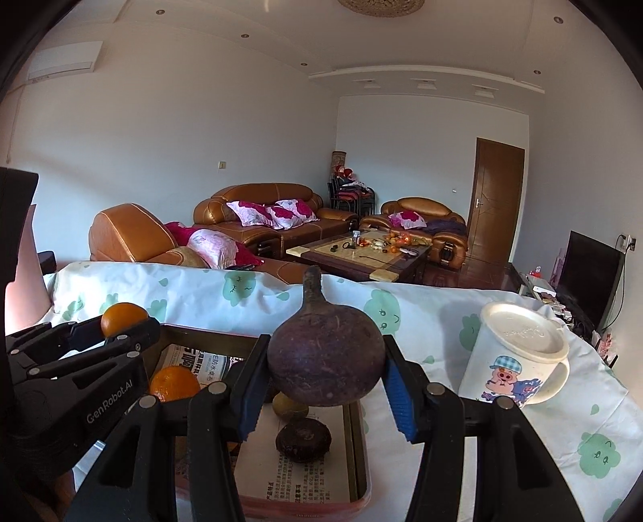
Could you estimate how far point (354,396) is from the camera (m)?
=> Maybe 0.091 metres.
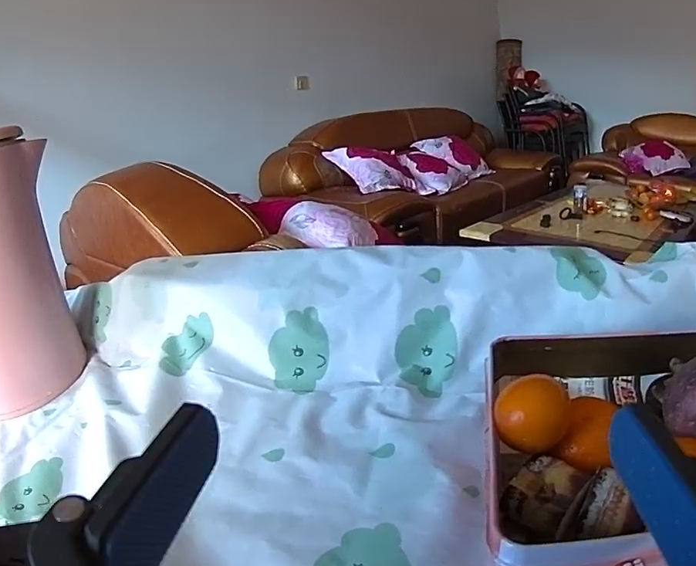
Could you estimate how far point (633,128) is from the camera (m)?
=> Maybe 3.266 metres.
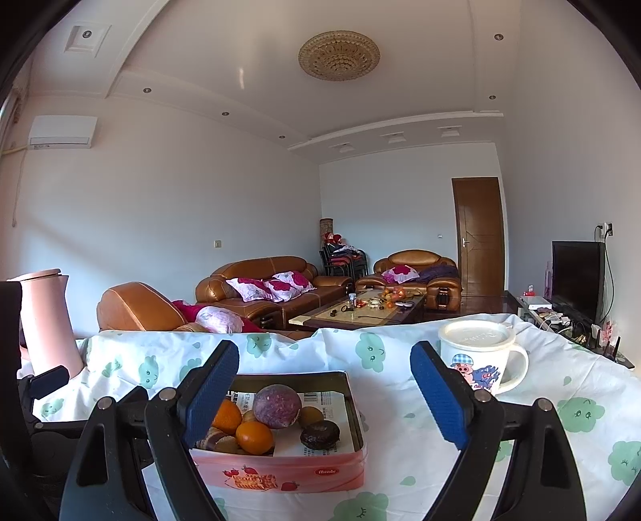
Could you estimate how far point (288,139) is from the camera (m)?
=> Maybe 3.662 metres.
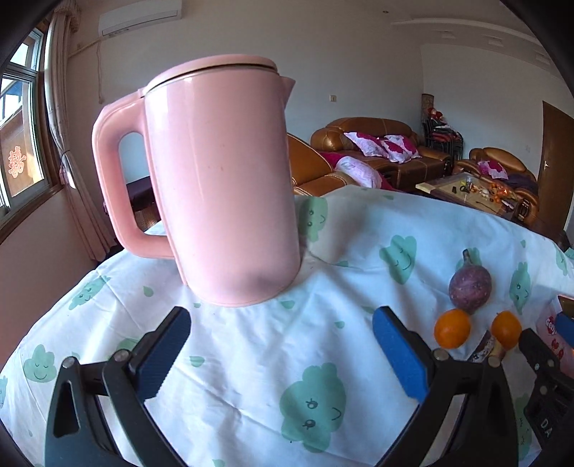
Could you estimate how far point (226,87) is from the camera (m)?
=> Maybe 0.115 metres.
